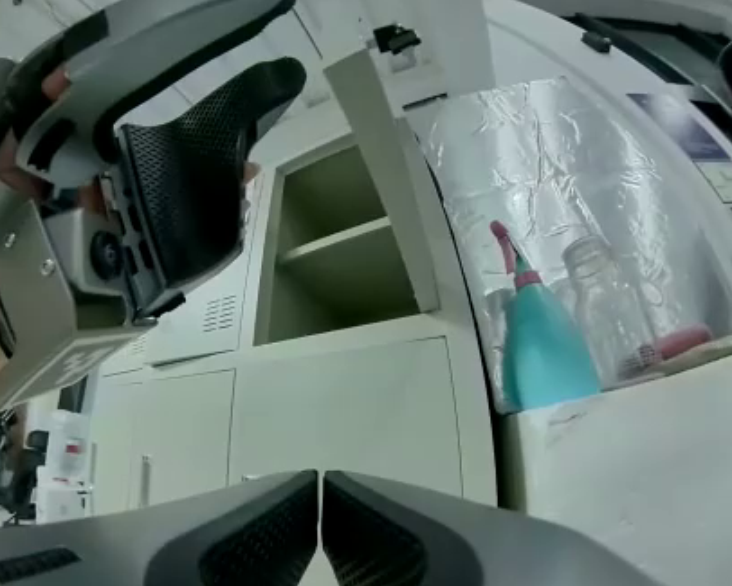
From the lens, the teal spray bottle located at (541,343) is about 0.263 m away.
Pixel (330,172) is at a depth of 0.601 m.
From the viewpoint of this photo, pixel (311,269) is 0.541 m away.
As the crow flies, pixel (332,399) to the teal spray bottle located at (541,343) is 0.235 m.
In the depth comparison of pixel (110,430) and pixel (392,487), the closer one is pixel (392,487).
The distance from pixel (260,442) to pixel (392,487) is 0.280 m.
